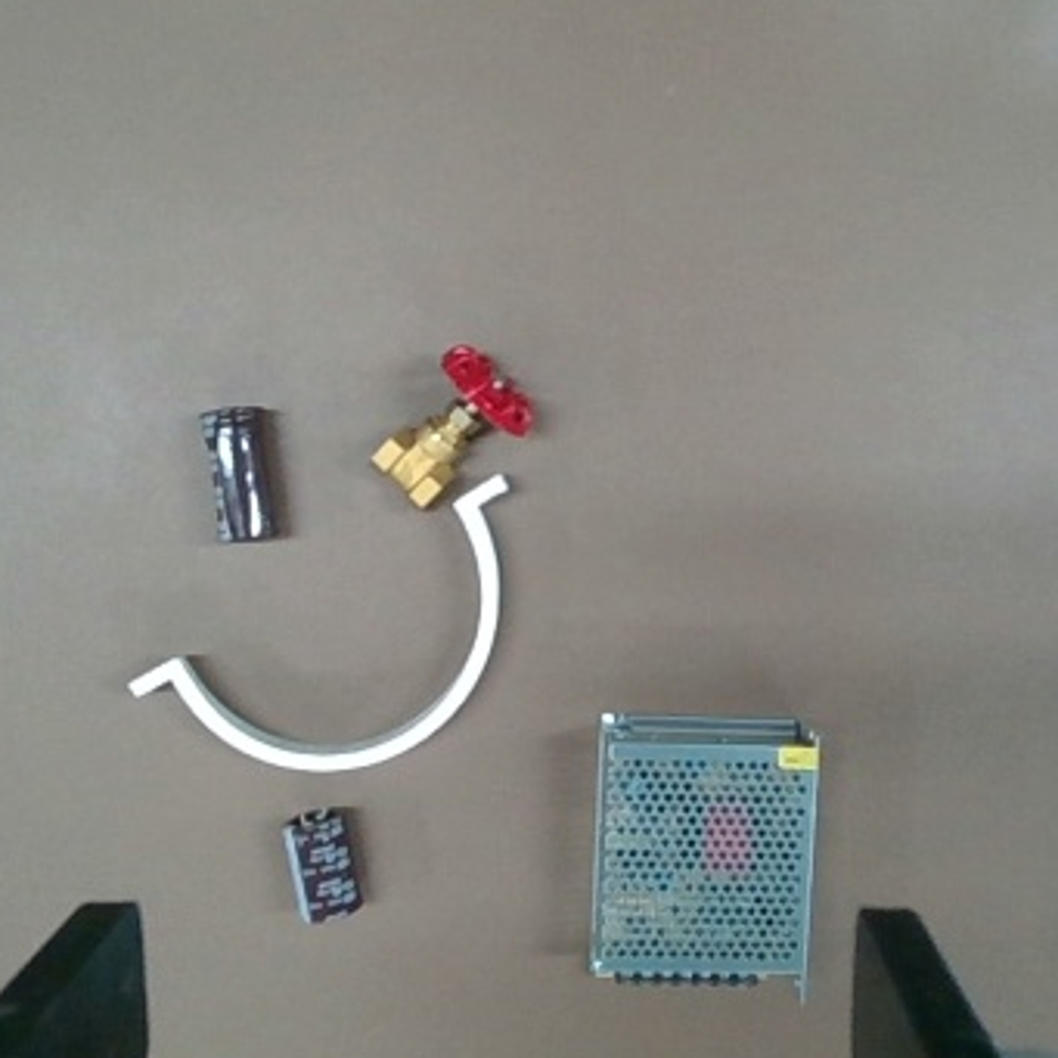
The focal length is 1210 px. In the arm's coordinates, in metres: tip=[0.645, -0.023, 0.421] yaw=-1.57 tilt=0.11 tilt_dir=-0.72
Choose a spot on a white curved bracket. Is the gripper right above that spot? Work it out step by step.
White curved bracket: at (277, 752)
Going straight down, the gripper lands at: (491, 649)
Offset right in the image ≈ -0.101 m
Offset up in the image ≈ -0.046 m
Image right, in the arm's axes = (cos(yaw), sin(yaw)) = (cos(-1.57), sin(-1.57)) = (0.001, -1.000)
Image up, in the arm's axes = (-sin(yaw), cos(yaw)) = (1.000, 0.001)
Move = offset right * image right + offset up * image up = -0.101 * (0.001, -1.000) + (-0.046) * (1.000, 0.001) = (-0.046, 0.101) m
New position = tip + move = (0.645, -0.023) + (-0.046, 0.101) = (0.599, 0.078) m
Distance to move = sqrt((-0.046)^2 + 0.101^2) = 0.111 m
Lined up (within 0.02 m)? 0.111 >= 0.02, so no
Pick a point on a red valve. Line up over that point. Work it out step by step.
Red valve: at (485, 389)
Going straight down, the gripper lands at: (491, 649)
Offset right in the image ≈ -0.001 m
Offset up in the image ≈ 0.120 m
Image right, in the arm's axes = (cos(yaw), sin(yaw)) = (cos(-1.57), sin(-1.57)) = (0.001, -1.000)
Image up, in the arm's axes = (-sin(yaw), cos(yaw)) = (1.000, 0.001)
Move = offset right * image right + offset up * image up = -0.001 * (0.001, -1.000) + 0.120 * (1.000, 0.001) = (0.120, 0.001) m
New position = tip + move = (0.645, -0.023) + (0.120, 0.001) = (0.765, -0.022) m
Distance to move = sqrt(0.120^2 + 0.001^2) = 0.120 m
Lined up to begin with (within 0.02 m)? 0.120 >= 0.02, so no
